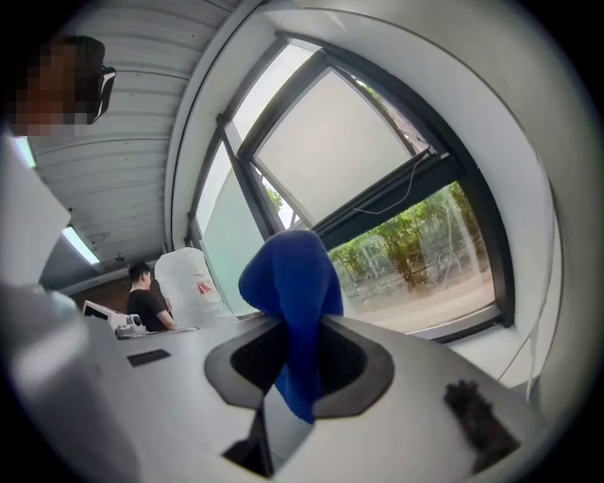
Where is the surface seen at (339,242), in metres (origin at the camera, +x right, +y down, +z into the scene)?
(0.153, 0.003, 0.608)

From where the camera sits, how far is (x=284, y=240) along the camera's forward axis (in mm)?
105

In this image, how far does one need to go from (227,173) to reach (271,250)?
139.1 centimetres

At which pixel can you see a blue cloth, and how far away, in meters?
(293, 274), 0.096 meters

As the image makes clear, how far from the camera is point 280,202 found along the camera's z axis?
1.02m

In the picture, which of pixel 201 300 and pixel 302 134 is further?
pixel 302 134

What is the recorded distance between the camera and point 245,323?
0.257ft

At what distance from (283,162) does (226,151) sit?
0.51 m

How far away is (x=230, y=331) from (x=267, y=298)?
0.127 feet

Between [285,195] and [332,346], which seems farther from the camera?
[285,195]

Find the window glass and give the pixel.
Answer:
[415, 249]

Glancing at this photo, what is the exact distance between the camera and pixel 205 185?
1.59 meters

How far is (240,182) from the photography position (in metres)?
0.89

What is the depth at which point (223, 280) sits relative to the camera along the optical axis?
5.972 feet

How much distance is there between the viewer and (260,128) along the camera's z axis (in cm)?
75.8

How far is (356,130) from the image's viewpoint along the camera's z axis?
625 millimetres

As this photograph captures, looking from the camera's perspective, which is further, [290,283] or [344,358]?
[290,283]

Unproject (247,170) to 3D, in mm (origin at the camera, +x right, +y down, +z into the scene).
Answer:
(-389, -498, 885)

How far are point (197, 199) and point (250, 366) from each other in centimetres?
246.8
